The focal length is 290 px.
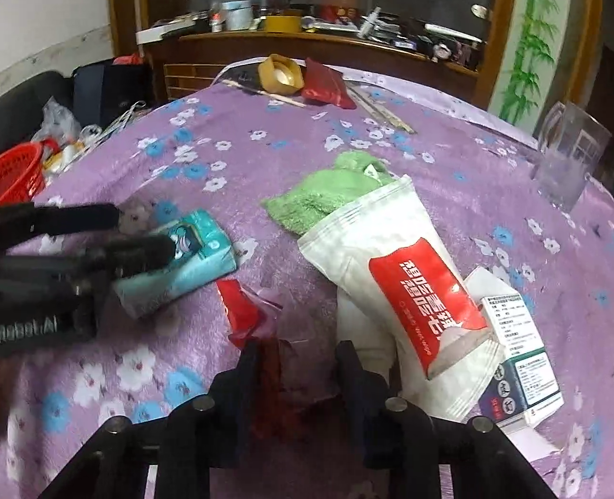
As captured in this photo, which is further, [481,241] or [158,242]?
[481,241]

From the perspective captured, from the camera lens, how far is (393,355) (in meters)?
0.123

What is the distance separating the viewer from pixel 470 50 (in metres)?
0.548

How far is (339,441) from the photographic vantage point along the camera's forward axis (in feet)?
0.376

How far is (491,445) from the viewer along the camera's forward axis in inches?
2.05

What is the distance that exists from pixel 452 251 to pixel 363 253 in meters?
0.118

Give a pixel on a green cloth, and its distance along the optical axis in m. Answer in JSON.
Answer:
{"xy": [329, 191], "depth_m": 0.159}

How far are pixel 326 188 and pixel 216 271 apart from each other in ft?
0.265

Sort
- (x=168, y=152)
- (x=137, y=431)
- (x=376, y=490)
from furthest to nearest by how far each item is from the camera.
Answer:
(x=168, y=152) → (x=376, y=490) → (x=137, y=431)

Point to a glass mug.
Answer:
(568, 157)

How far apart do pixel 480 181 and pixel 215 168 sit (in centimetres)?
29.9

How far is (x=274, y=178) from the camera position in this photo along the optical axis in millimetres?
257

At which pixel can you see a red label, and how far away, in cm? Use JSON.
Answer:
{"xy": [396, 267], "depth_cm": 12.9}

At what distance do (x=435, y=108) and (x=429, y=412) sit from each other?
0.551 meters

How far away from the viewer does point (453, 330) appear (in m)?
0.115

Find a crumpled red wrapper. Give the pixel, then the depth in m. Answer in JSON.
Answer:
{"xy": [239, 310], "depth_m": 0.128}

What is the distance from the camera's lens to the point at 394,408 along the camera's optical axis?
72mm

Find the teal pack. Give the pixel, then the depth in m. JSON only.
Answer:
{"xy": [196, 257], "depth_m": 0.161}

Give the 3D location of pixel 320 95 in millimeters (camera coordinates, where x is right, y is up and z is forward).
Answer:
(22, 235, 402)

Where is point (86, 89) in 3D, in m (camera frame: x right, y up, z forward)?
(-0.824, 0.639, 0.754)

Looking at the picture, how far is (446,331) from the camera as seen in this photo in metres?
0.115

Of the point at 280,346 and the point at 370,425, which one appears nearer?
the point at 370,425

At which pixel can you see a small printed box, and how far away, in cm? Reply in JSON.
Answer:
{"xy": [520, 362], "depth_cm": 11.2}
